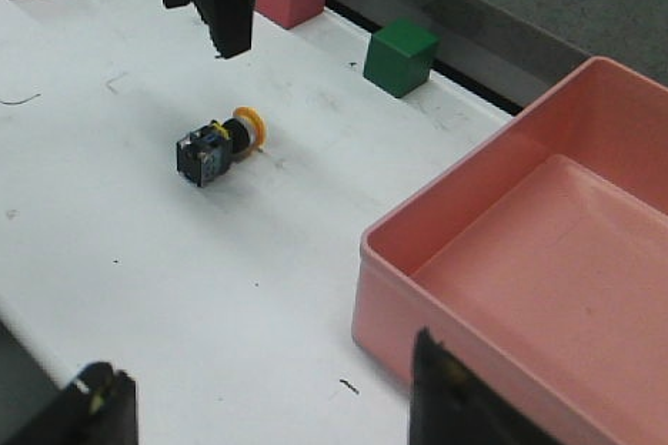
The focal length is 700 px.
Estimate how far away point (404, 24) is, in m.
0.684
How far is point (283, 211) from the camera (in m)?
0.578
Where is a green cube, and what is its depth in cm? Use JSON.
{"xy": [400, 47], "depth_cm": 65.9}
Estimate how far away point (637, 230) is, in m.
0.586
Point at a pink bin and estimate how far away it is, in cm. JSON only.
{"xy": [555, 257], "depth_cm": 55.8}
